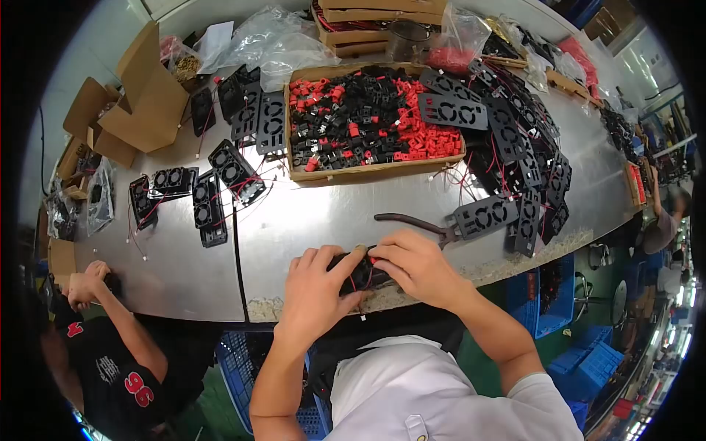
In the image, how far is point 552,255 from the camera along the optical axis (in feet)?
1.244

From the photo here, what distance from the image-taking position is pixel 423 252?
267mm

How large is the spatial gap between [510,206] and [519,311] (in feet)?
3.441

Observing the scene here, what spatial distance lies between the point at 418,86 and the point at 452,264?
34.0 cm

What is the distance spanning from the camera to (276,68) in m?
0.319

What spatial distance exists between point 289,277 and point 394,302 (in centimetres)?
17.0

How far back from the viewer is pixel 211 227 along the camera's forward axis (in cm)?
33.3

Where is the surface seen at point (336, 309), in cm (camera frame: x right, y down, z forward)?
(-3.4, 10.7, 27.1)

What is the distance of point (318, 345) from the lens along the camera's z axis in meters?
0.564

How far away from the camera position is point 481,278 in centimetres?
36.3

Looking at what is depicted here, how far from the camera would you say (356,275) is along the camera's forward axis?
0.309m

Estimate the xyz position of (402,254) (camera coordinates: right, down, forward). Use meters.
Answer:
(0.048, 0.035, 0.272)

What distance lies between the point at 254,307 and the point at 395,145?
35.9 cm

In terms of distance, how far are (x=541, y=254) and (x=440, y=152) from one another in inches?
12.53

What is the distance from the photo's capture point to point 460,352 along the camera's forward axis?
453 mm

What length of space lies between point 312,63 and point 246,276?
42.4 centimetres

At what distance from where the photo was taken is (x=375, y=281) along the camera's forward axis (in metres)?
0.324

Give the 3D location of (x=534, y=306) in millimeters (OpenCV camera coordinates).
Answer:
(910, 431, 892)

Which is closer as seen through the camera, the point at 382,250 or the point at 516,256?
the point at 382,250
